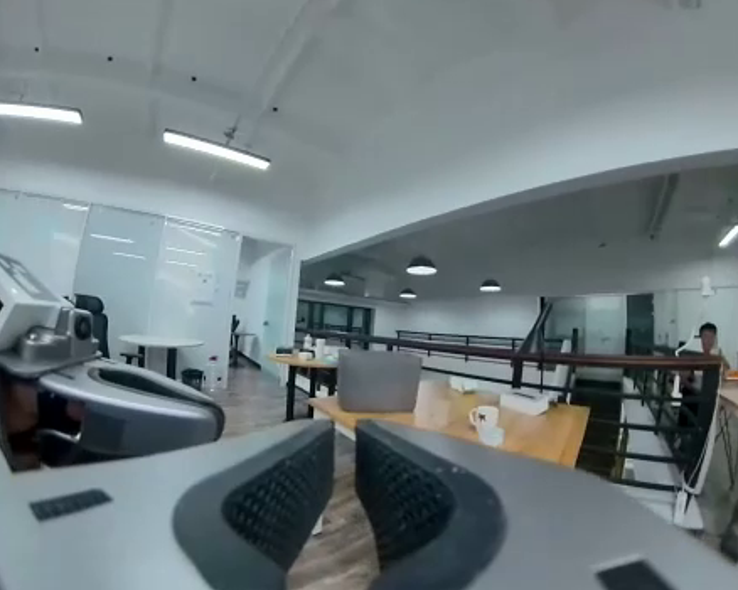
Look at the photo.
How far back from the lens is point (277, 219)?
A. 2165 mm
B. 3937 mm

B

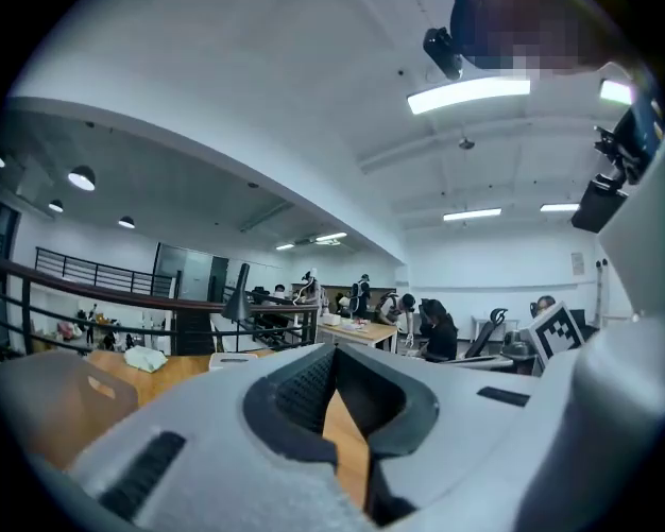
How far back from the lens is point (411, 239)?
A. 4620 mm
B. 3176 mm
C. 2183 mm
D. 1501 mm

A

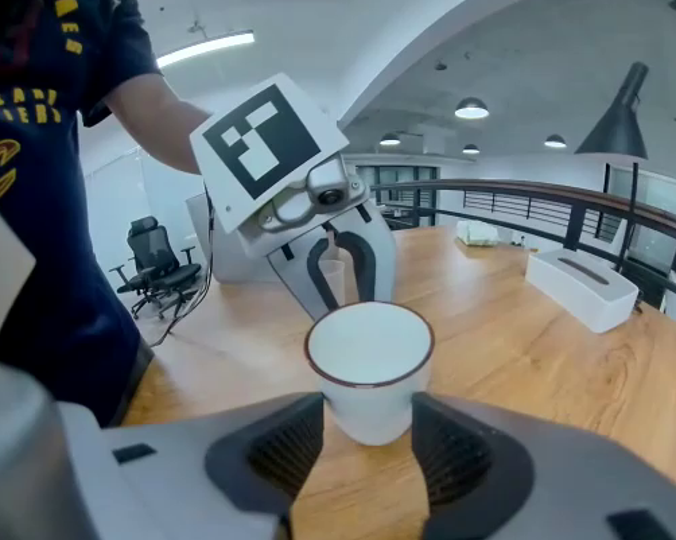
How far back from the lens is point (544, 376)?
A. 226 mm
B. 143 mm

B

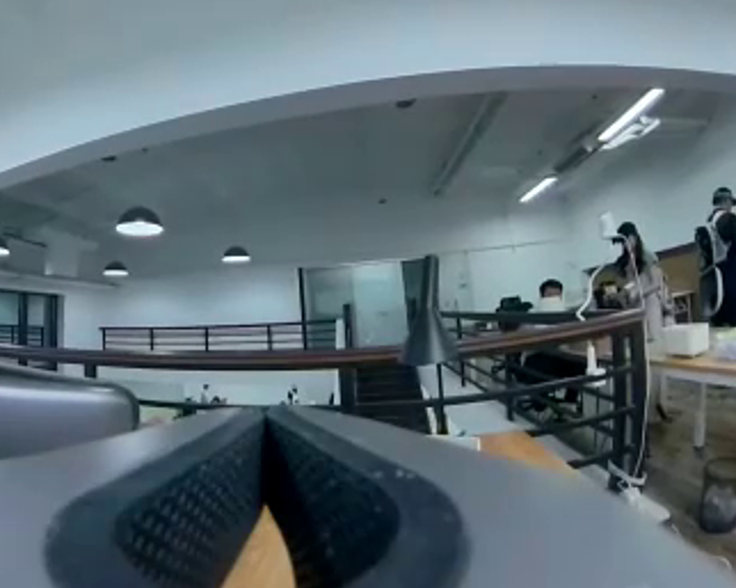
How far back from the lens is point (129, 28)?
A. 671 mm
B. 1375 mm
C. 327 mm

B

